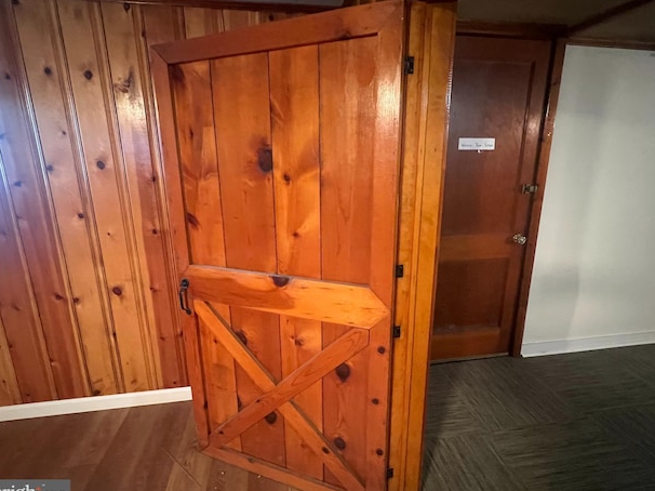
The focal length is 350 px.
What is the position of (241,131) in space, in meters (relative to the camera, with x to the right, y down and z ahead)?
(-0.33, -0.43, 1.33)

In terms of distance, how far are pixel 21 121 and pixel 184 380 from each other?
1.62 metres

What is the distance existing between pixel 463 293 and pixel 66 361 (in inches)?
99.1

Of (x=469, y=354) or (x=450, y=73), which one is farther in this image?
(x=469, y=354)

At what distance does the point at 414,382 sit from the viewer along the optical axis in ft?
4.39

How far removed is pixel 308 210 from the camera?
129 centimetres

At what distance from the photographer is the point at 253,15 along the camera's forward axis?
1741 mm

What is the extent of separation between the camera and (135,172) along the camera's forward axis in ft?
6.00

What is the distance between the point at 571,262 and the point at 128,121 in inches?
116

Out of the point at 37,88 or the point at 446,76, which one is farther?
the point at 37,88

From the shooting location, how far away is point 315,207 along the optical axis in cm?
128

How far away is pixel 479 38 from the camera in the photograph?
201 cm

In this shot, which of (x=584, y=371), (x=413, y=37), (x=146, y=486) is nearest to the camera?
(x=413, y=37)

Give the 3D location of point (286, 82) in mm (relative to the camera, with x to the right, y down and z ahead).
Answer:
(-141, -568, 1216)

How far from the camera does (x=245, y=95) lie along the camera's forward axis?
1290 millimetres

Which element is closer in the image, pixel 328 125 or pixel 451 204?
pixel 328 125

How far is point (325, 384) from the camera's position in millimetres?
1425

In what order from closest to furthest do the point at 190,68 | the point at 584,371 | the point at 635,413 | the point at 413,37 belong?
1. the point at 413,37
2. the point at 190,68
3. the point at 635,413
4. the point at 584,371

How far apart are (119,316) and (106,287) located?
0.62 ft

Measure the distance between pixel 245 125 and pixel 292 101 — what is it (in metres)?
0.21

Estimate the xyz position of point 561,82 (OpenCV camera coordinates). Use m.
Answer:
(1.45, -1.01, 2.14)

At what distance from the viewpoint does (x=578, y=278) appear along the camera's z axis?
2520 millimetres

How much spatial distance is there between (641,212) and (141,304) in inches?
134
